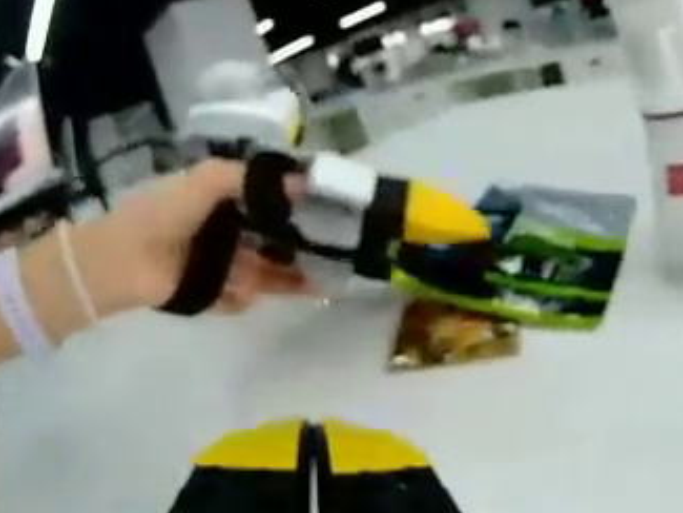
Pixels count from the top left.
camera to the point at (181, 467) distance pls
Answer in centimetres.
~18.2 cm
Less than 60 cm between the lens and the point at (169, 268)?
yes
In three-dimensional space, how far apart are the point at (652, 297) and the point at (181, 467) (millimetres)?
~237 mm
